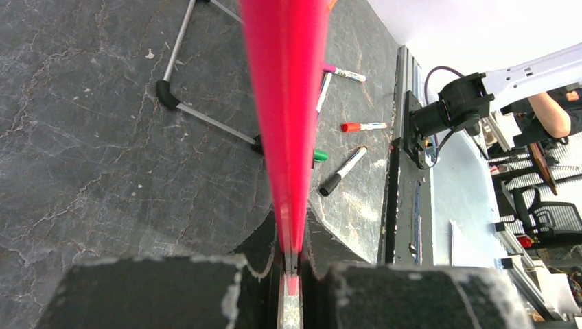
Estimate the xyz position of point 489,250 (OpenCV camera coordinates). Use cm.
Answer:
(48.8, 21.4, 74.5)

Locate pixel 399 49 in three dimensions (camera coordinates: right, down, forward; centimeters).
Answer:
(28.7, -32.4, 81.9)

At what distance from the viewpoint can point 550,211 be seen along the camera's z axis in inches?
136.77

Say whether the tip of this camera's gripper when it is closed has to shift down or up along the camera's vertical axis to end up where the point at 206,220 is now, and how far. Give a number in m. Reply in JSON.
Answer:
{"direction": "down", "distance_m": 0.026}

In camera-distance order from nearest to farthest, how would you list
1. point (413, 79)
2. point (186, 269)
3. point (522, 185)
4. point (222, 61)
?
point (186, 269), point (222, 61), point (413, 79), point (522, 185)

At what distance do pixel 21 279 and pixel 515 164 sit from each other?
15.423 ft

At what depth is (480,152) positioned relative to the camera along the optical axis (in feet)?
3.44

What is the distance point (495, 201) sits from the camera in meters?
0.96

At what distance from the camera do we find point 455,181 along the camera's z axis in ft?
2.41

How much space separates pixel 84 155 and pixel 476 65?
94.2cm

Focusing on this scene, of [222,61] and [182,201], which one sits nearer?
[182,201]

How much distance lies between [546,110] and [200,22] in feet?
5.01

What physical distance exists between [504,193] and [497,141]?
2636 millimetres

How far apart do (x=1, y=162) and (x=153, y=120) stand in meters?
0.10

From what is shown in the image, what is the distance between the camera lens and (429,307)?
32 millimetres

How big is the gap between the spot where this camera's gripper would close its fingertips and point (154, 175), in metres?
0.13

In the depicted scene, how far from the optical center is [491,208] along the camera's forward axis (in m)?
0.90

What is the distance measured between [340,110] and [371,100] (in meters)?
0.12

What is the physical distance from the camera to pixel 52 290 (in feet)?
0.54

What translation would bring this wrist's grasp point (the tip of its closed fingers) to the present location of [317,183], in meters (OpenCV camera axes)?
(0.028, 0.003, 0.208)

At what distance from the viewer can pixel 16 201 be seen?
166mm

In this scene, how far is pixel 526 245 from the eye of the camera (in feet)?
11.39

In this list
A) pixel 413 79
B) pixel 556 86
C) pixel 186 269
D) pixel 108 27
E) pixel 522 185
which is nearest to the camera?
pixel 186 269

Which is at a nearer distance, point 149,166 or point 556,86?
point 149,166

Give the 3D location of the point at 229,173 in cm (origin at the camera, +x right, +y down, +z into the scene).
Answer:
(-6.1, 0.7, 27.3)

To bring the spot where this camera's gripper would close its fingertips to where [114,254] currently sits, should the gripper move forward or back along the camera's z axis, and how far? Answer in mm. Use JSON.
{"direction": "forward", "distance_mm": 41}

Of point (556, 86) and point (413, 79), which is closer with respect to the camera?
point (556, 86)
